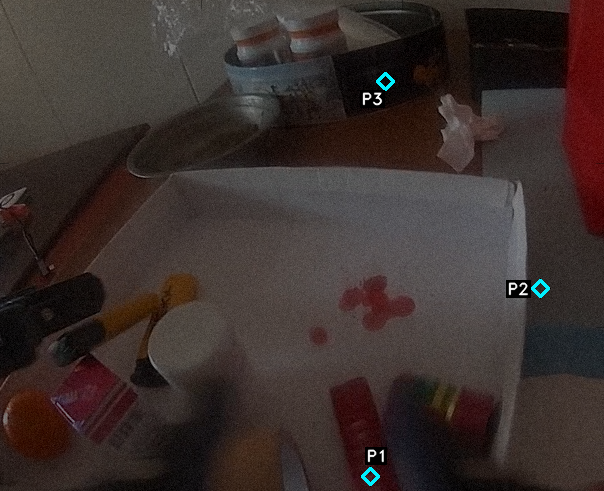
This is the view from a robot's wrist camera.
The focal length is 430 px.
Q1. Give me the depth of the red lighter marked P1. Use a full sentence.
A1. By my estimate, the red lighter marked P1 is 14.7 cm from the camera.

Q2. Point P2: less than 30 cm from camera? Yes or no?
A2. Yes.

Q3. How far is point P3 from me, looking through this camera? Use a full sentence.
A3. The distance from the camera to point P3 is 37.8 cm.

